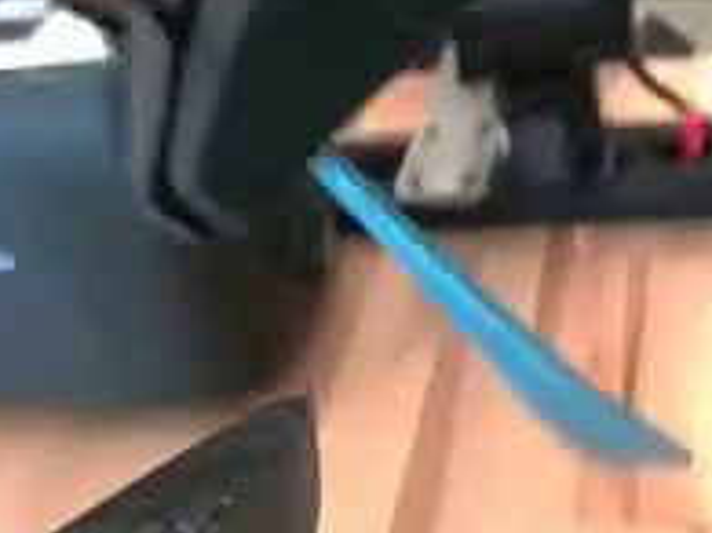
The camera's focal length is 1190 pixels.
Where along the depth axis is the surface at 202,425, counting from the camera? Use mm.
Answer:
Maybe 552 mm.
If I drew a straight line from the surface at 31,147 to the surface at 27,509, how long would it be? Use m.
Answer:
Straight line: 0.162 m.
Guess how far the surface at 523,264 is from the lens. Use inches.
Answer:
Maybe 23.8 in.
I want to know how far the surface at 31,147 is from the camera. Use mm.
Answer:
Depth: 475 mm.
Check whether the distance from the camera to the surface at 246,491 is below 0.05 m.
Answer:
no
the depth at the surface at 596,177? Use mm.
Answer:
It's about 619 mm away.
